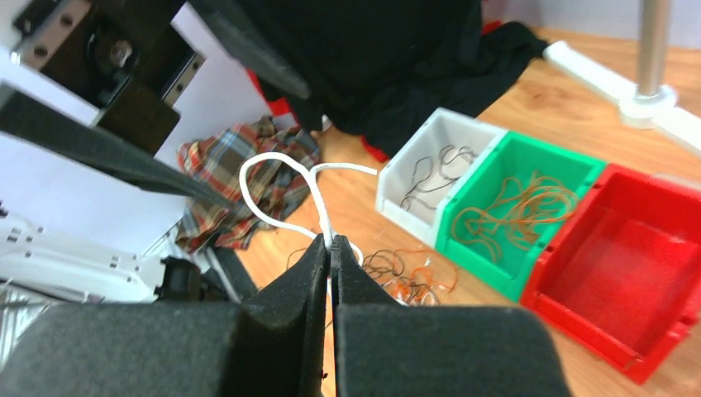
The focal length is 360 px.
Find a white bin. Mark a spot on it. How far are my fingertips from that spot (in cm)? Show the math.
Where the fingertips would meet: at (332, 243), depth ~ 14.9 cm
White bin: at (424, 175), depth ~ 57.8 cm
Ahead = object depth - fingertip depth = 57.8 - 14.9 = 42.9 cm
Right of the fingertips ~ 13.2 cm
Down from the fingertips ~ -5.4 cm
Total distance = sqrt(ahead**2 + right**2 + down**2) = sqrt(42.9**2 + 13.2**2 + (-5.4)**2) = 45.2 cm
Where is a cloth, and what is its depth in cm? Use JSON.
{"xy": [212, 157], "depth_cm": 66.6}
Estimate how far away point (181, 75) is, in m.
0.246
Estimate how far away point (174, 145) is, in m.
0.742
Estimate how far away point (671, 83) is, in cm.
48.5
